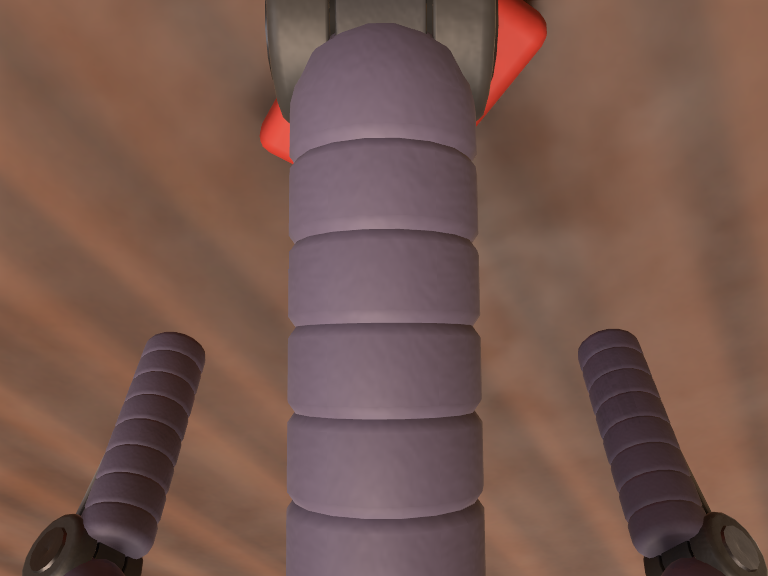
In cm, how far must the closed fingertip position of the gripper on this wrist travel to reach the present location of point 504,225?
5.1

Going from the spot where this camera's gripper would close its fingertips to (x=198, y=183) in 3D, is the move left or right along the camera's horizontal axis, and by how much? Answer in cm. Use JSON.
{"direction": "left", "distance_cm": 4.8}

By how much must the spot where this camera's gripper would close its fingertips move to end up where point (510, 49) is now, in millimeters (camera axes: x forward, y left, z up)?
(-4, -24, 39)

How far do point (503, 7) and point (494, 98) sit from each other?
0.061ft

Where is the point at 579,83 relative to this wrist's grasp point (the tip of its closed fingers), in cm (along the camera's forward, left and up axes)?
(1.1, -4.2, 3.7)

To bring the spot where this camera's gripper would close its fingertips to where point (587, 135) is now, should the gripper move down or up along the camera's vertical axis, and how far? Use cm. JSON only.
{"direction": "up", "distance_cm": 2.8}

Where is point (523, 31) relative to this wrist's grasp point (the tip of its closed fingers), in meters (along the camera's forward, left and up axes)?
(-0.007, -0.026, 0.042)

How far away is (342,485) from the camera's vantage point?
40mm

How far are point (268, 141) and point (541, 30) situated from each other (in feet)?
0.201

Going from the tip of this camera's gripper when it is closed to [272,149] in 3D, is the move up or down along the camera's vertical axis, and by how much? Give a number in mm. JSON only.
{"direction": "up", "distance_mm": 23}

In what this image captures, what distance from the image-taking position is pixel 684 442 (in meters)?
0.243

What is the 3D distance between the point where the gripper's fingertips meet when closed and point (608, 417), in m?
0.056

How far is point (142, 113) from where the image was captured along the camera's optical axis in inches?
5.89

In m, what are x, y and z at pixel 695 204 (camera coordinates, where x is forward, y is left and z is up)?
(0.167, -0.080, 0.021)

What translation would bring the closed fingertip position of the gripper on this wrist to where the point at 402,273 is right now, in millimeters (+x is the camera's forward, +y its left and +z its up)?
(-92, 0, -7)

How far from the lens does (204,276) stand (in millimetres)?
185

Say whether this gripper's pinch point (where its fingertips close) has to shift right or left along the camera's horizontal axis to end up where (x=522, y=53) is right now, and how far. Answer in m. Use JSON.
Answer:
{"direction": "right", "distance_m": 0.026}

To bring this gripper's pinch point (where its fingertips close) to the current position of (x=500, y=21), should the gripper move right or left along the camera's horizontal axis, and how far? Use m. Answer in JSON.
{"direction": "right", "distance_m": 0.021}

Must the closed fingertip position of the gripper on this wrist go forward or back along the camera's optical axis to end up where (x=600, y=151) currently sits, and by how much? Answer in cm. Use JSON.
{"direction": "forward", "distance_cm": 2.3}
